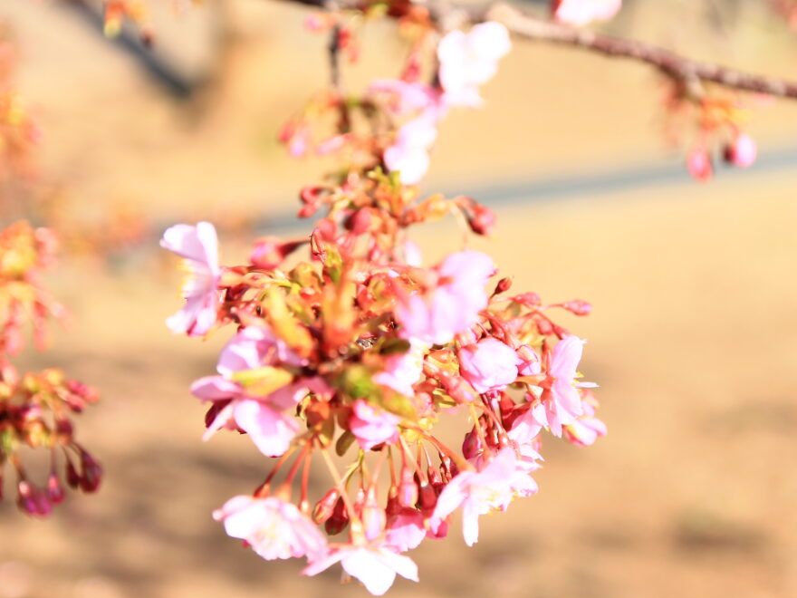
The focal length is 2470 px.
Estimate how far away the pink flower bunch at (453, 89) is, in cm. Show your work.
Endpoints: (501, 23), (386, 169)
Real size ≈ 5.7 cm
Apparent size = √((501 - 386)² + (169 - 23)²) = 186 px
Depth = focal length × real size / apparent size = 2470 × 5.7 / 186 = 75.7 cm
